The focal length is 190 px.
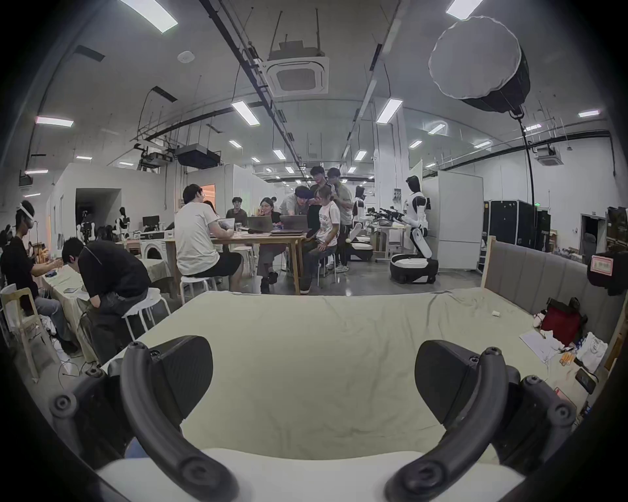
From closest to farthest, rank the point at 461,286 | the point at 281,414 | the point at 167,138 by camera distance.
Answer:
the point at 281,414 < the point at 461,286 < the point at 167,138

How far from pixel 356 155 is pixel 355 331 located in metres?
7.05

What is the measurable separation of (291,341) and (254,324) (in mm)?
209

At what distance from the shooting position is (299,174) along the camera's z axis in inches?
305.64

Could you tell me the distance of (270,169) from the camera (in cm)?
747.3

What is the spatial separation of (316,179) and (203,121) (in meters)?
5.96

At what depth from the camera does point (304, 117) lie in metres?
5.73

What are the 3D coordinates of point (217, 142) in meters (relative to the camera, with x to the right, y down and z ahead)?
(-3.806, -4.268, 5.810)

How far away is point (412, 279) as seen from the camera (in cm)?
237.8

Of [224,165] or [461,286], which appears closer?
[461,286]

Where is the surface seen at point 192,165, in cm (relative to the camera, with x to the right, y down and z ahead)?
(-453.9, -322.3, 549.5)

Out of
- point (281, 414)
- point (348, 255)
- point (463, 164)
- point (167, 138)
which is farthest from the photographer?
point (463, 164)

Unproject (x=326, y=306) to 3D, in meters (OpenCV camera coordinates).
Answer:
(0.063, 0.290, 0.946)

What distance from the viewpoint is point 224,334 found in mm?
672

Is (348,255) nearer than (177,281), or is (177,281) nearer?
(177,281)

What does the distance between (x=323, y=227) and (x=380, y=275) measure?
1.25 meters

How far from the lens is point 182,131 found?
16.027 feet

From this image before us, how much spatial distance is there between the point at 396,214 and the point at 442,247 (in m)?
1.32

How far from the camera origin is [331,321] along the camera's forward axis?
0.80 meters

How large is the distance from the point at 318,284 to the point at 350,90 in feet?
18.67

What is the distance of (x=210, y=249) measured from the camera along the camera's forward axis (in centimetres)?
142.8

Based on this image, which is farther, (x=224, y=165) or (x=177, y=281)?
(x=224, y=165)

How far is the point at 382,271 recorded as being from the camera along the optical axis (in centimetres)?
307.4
